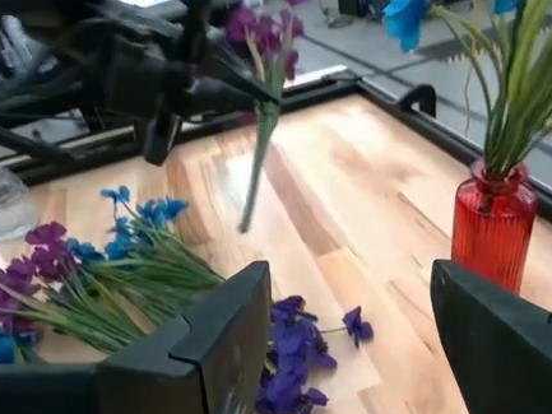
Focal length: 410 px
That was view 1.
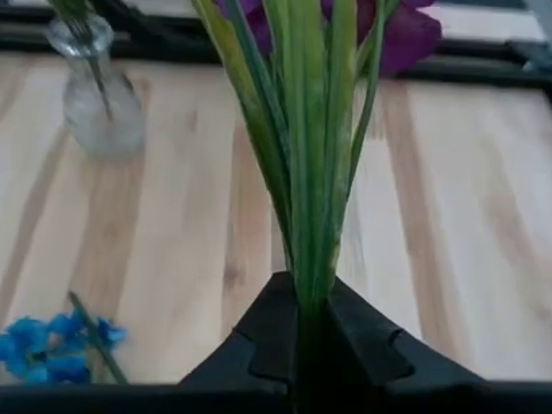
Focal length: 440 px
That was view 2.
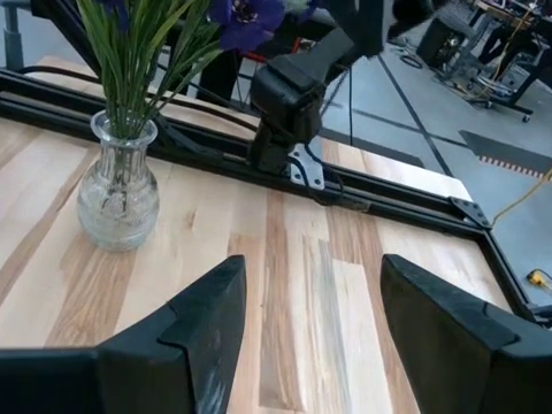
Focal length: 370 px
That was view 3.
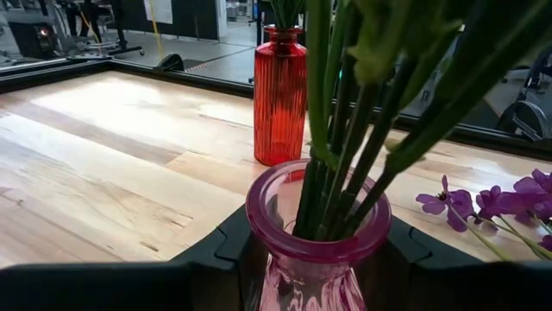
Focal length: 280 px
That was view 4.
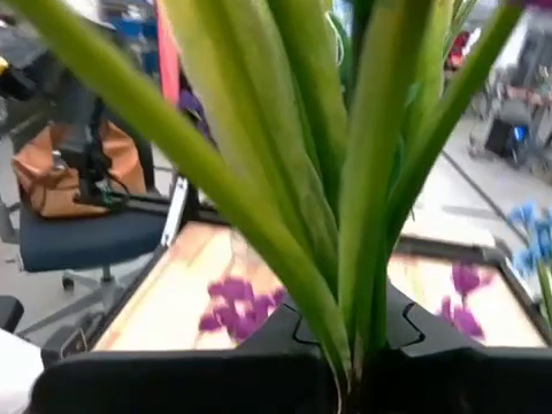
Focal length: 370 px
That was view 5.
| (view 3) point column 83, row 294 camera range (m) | 0.330 |
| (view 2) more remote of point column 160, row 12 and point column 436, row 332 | point column 160, row 12 |
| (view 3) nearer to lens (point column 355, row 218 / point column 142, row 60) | point column 142, row 60 |
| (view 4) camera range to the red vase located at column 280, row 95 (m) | 0.257 |
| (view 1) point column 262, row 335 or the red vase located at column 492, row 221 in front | point column 262, row 335 |
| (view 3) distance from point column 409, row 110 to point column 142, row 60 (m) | 3.547 |
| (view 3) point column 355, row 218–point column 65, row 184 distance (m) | 0.377 |
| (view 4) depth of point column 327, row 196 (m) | 0.075 |
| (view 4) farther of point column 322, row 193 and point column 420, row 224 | point column 420, row 224 |
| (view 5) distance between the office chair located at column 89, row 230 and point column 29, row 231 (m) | 0.185 |
